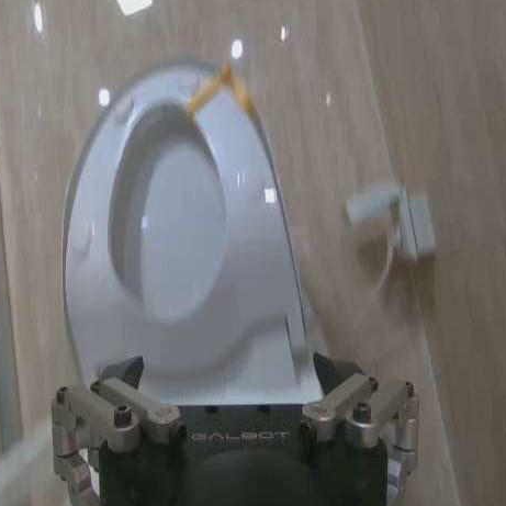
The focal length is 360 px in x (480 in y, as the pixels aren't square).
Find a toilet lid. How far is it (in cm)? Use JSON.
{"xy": [180, 271], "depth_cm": 61.2}
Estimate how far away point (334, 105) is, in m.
0.87
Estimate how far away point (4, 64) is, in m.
1.04
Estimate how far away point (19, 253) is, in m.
0.99
